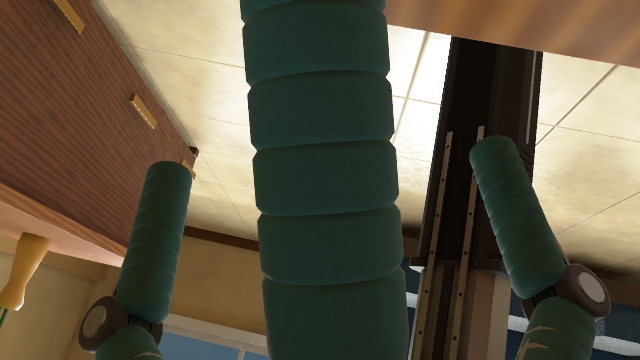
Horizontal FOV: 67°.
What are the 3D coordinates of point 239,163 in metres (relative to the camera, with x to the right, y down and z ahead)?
(-0.538, -0.110, 3.258)

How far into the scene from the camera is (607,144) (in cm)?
199.7

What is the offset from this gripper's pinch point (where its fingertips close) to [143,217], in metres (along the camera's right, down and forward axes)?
(-0.050, 0.035, 0.005)

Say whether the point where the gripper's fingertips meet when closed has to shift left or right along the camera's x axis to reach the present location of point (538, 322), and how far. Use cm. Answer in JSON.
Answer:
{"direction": "right", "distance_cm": 4.9}

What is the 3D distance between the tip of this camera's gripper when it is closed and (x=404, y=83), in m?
1.838

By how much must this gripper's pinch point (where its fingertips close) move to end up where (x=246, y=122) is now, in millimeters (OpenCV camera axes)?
(-392, -281, 2465)

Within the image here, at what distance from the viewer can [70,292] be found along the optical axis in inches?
207.81

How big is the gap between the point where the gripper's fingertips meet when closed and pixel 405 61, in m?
1.714

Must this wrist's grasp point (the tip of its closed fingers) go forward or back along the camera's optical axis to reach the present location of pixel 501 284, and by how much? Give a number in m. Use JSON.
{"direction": "forward", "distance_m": 0.568}

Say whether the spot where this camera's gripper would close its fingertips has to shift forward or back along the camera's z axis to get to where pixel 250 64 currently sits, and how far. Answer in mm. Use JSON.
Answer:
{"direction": "back", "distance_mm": 87}

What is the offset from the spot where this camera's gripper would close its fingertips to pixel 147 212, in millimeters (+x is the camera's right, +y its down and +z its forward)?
(-49, 34, 6)

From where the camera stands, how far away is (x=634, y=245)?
10.038 feet

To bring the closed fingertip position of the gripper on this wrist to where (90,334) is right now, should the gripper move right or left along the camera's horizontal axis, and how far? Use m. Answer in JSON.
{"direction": "left", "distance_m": 0.056}

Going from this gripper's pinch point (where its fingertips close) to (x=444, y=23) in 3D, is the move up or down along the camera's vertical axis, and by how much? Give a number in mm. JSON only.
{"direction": "up", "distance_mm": 61}

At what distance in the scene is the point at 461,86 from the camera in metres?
0.840

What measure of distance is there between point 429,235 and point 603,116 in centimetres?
141.1

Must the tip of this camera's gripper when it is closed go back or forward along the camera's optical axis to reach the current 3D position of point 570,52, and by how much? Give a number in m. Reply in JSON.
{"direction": "forward", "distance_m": 0.137}

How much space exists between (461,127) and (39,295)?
5074 mm

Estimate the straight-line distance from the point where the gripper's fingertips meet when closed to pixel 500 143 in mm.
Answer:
55

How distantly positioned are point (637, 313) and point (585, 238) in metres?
0.792
